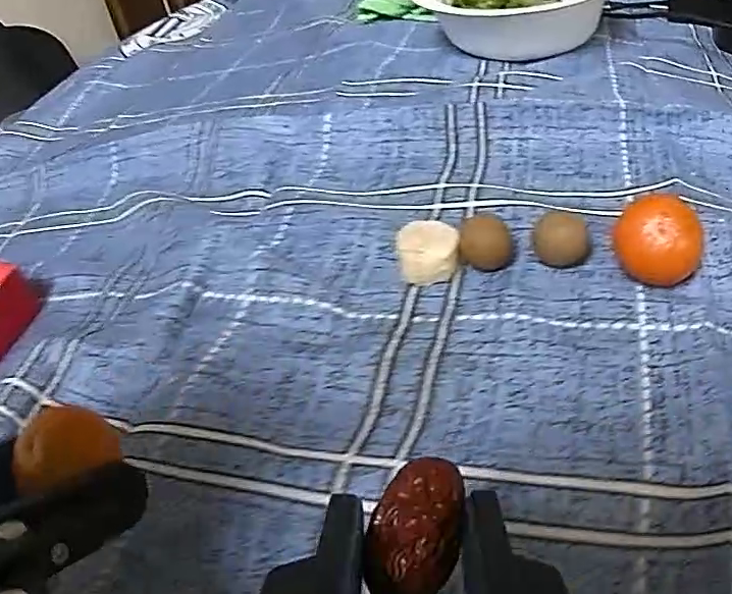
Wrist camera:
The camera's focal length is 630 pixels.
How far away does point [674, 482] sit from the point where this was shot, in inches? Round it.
~6 in
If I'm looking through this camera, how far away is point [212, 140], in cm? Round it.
~35 cm
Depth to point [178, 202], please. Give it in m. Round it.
~0.32 m
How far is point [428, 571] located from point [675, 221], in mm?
~153 mm
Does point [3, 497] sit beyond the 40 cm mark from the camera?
no
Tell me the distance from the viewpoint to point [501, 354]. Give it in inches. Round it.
~8 in
